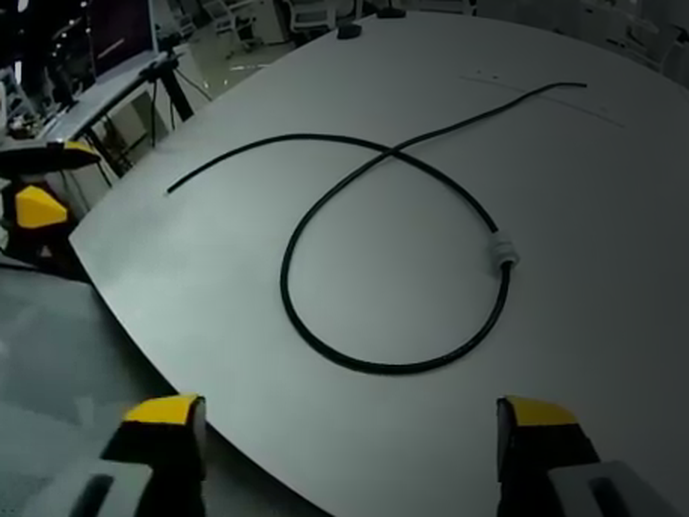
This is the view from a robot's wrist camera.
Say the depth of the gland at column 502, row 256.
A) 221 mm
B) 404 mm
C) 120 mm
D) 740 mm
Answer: A
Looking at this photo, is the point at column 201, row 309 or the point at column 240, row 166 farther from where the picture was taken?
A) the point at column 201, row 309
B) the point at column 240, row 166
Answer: B
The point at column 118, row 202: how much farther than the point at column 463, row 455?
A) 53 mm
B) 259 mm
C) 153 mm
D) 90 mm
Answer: B
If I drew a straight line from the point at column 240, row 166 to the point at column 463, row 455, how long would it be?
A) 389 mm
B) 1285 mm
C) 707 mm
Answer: A
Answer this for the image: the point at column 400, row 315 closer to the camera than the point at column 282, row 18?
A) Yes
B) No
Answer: A
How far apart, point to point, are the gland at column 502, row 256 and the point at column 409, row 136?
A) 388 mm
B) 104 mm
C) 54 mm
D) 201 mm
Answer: D
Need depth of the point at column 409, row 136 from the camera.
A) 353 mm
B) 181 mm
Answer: A
